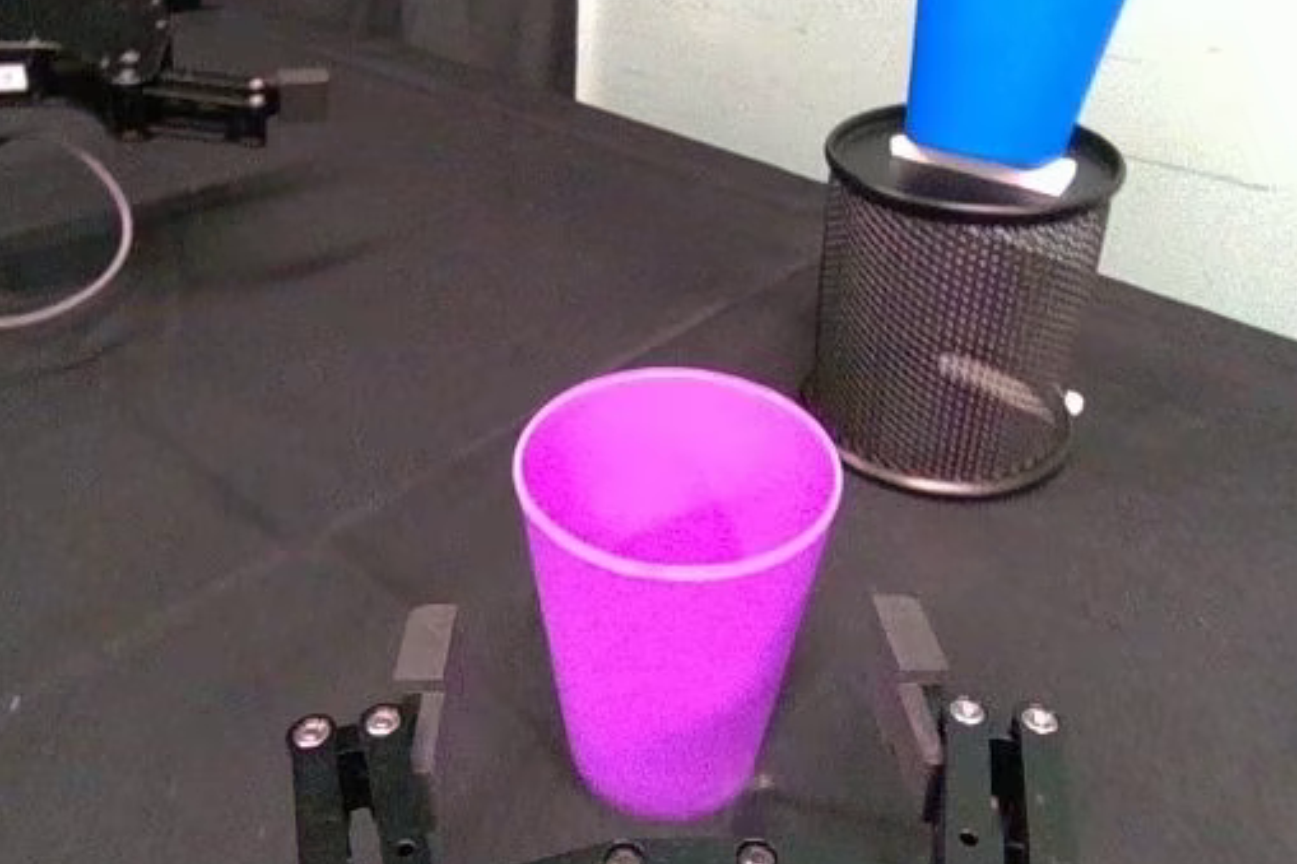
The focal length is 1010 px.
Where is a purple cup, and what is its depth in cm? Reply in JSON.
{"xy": [679, 490], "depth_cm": 23.0}
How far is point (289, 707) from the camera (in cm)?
24.1
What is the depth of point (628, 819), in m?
0.217
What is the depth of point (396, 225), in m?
0.489
